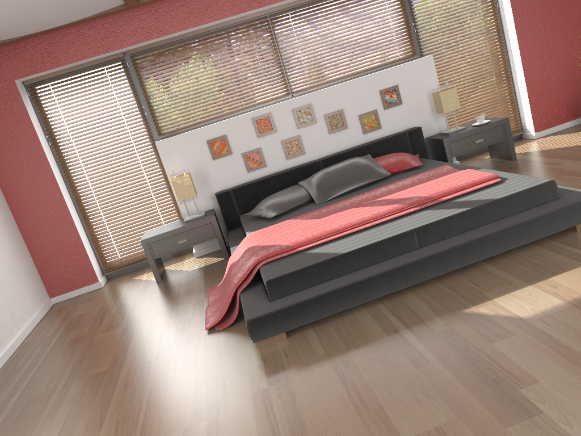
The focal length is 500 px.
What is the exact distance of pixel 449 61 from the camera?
5.41 meters

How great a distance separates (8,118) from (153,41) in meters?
1.51

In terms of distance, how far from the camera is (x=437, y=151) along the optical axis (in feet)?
16.5

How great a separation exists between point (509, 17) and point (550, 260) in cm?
362

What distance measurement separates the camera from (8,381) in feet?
11.2

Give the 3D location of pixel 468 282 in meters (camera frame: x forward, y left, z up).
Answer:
(2.77, -0.98, -0.35)

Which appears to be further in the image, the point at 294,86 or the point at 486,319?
the point at 294,86

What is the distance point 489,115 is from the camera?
5604mm

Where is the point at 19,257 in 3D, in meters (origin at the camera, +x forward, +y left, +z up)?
(4.64, 2.50, -0.36)

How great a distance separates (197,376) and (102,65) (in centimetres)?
344

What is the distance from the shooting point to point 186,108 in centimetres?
504

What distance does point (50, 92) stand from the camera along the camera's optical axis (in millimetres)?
4832

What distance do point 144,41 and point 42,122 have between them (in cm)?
128

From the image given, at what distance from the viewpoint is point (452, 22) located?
5.37m

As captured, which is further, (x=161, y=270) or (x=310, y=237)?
(x=161, y=270)

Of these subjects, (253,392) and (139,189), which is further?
(139,189)

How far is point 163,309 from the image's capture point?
12.7ft

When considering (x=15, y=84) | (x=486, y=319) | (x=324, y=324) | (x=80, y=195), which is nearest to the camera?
(x=486, y=319)

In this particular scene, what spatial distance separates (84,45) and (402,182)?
3142 millimetres

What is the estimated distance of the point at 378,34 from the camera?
5301 millimetres

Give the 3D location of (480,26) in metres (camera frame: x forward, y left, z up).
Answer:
(5.41, -2.04, 2.06)

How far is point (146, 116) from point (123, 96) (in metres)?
0.28

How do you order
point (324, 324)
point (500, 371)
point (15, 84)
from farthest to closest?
point (15, 84), point (324, 324), point (500, 371)
